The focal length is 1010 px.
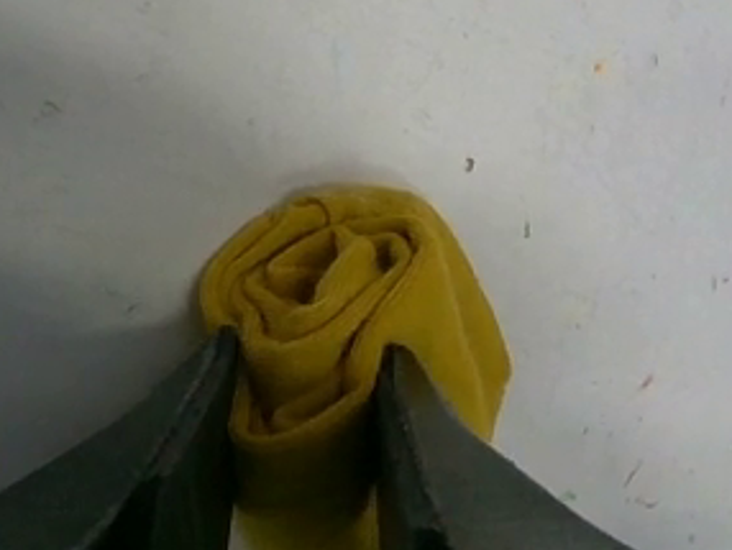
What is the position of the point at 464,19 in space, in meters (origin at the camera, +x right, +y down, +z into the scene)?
(0.018, -0.047, 0.183)

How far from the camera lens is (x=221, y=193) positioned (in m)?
0.156

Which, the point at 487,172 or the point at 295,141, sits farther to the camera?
the point at 487,172

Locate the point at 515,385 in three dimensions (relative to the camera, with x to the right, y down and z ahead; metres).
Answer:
(0.033, 0.025, 0.226)

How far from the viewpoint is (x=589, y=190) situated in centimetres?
22.6

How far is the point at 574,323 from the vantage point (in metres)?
0.236

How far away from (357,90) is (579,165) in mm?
71

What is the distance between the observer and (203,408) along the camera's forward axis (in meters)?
0.114

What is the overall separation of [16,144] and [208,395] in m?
0.043

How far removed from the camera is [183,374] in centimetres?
12.7

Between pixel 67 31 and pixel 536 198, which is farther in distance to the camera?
pixel 536 198

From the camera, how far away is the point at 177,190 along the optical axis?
15.1 centimetres

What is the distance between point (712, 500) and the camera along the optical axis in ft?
1.046

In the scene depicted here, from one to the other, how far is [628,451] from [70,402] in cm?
17.0

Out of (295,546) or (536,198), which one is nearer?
(295,546)

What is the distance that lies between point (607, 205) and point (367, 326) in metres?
0.109

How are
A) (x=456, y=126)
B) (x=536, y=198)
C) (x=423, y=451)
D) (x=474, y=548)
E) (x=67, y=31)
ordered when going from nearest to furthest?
(x=474, y=548) < (x=423, y=451) < (x=67, y=31) < (x=456, y=126) < (x=536, y=198)

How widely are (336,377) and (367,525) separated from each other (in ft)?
0.077

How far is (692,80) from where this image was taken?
244 mm

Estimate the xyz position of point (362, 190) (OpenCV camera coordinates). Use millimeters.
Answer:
(-1, -15, 174)

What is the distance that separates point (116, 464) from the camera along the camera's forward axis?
0.095 meters

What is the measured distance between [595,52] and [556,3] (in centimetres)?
1.8

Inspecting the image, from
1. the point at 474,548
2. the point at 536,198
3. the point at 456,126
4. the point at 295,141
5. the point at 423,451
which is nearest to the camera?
the point at 474,548
